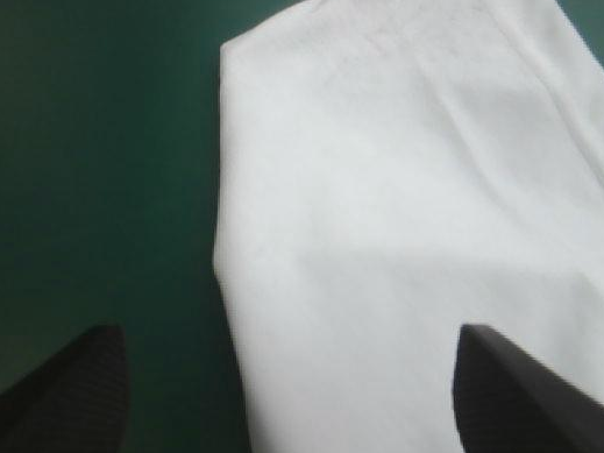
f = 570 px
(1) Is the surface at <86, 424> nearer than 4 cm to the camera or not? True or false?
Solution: false
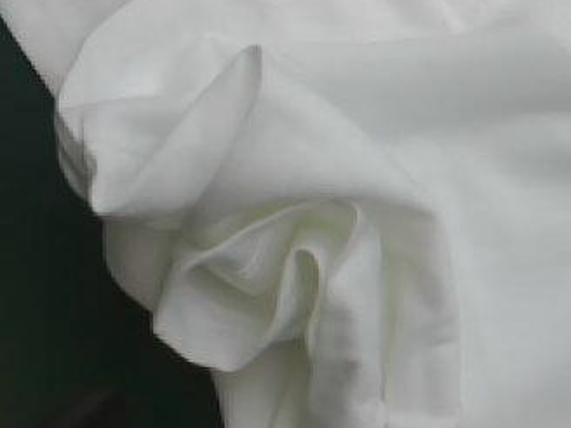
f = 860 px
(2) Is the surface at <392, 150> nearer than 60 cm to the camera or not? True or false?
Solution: true
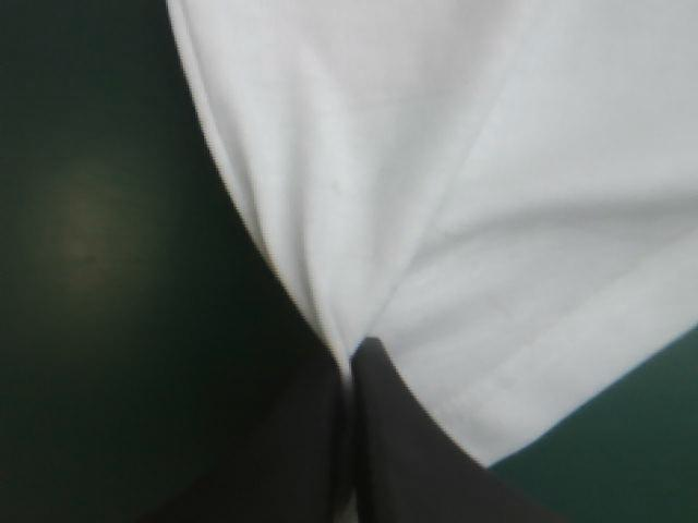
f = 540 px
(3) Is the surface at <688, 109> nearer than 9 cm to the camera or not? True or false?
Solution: false
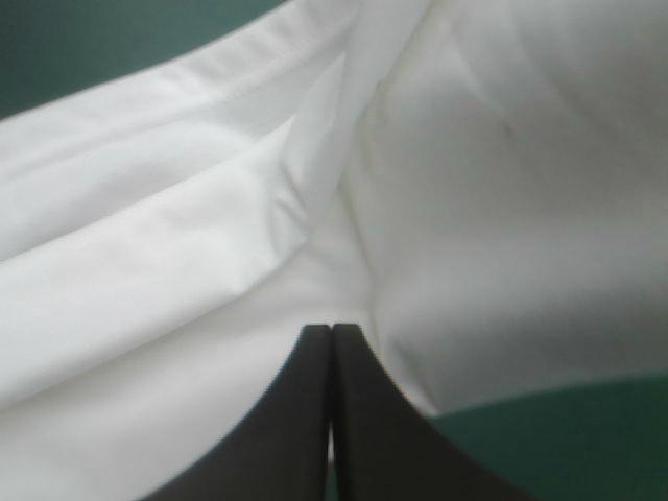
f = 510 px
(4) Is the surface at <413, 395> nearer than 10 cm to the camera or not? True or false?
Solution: false
